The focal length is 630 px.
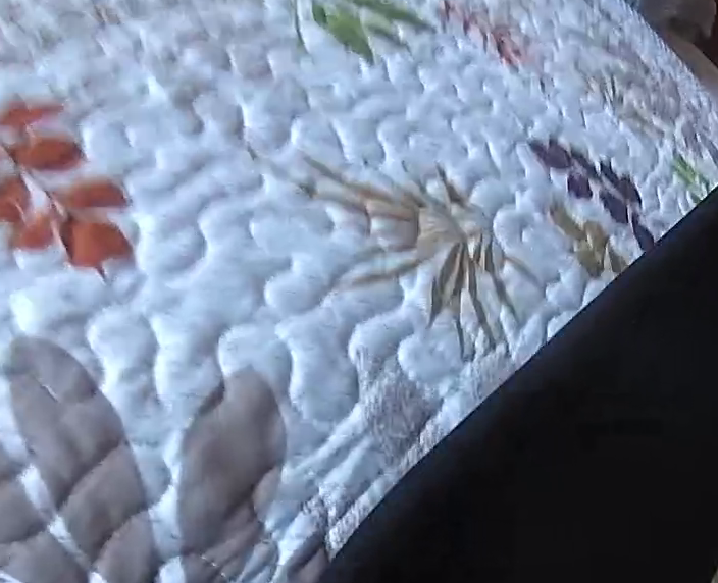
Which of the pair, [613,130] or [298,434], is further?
[613,130]

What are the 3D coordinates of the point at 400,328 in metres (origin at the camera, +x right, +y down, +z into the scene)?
(0.013, 0.012, 0.205)

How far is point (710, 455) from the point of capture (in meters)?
0.201

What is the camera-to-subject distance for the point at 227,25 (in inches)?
11.32

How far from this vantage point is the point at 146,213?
19.6cm

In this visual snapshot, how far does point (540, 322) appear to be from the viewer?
237 millimetres

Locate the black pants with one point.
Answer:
(573, 480)

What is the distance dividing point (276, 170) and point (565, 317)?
126 millimetres

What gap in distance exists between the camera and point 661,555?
17.6cm

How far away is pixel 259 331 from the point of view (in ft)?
0.599

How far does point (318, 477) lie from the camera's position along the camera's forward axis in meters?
0.161

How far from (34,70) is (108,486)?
18.3cm

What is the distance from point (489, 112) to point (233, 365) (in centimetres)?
21.9

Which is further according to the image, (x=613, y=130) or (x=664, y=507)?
(x=613, y=130)

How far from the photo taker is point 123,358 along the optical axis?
0.160m

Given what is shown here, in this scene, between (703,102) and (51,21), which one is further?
(703,102)

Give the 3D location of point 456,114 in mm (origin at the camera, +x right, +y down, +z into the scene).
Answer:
(50, -91, 308)

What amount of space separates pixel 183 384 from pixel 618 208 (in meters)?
0.263
